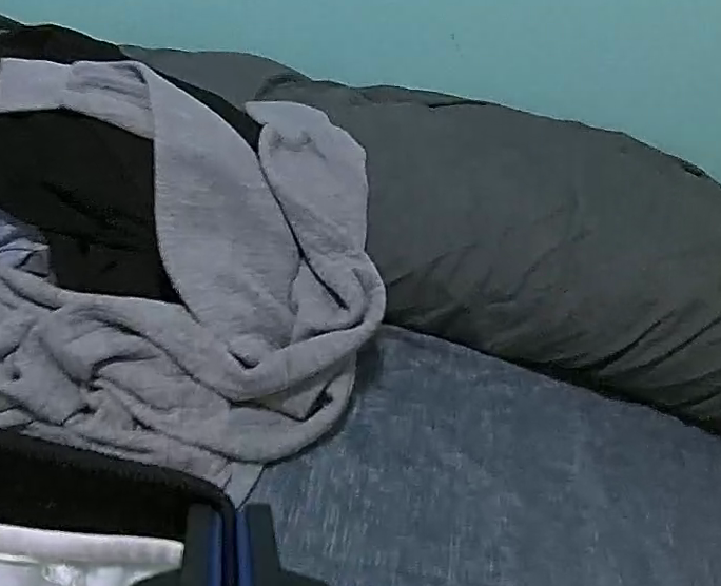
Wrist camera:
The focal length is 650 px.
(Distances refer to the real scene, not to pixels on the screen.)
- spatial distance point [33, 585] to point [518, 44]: 1.01 metres
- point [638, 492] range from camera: 0.63 metres
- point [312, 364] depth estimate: 0.55 metres
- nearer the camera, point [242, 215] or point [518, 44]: point [242, 215]
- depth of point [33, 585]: 0.11 metres
